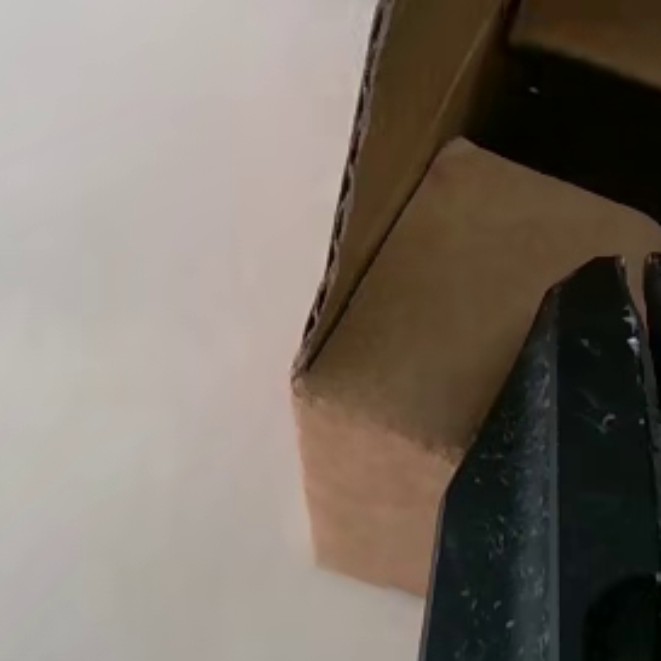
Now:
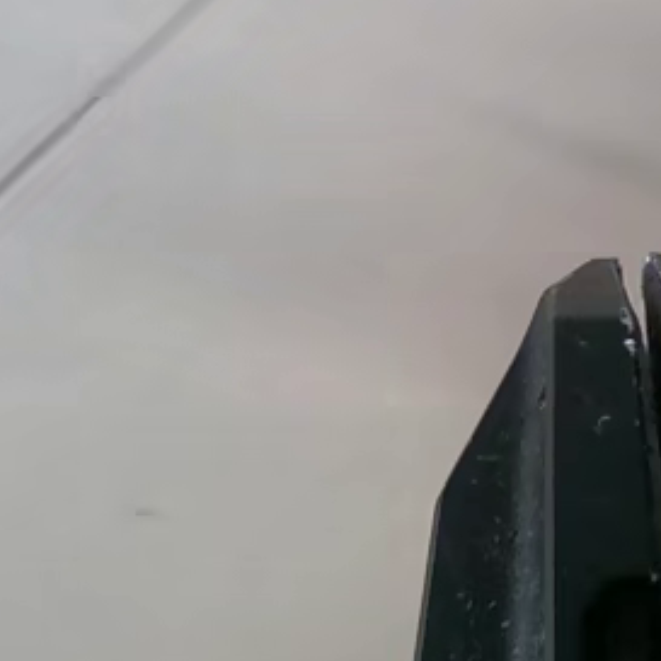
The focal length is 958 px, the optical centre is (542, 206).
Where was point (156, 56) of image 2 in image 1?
out of view
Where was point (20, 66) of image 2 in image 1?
out of view
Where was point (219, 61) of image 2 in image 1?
out of view
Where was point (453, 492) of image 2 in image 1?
on the gripper
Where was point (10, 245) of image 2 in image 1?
out of view
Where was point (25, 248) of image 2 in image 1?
out of view
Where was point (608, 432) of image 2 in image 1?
on the gripper
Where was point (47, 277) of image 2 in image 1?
out of view
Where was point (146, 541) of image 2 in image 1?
out of view
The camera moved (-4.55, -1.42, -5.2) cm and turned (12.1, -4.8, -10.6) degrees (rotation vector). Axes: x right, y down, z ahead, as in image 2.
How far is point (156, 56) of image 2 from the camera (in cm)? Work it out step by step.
Same point in image 1: out of view, so can't triangulate
Estimated depth: about 25.1 cm
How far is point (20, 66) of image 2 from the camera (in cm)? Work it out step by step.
Same point in image 1: out of view, so can't triangulate
Estimated depth: about 23.4 cm
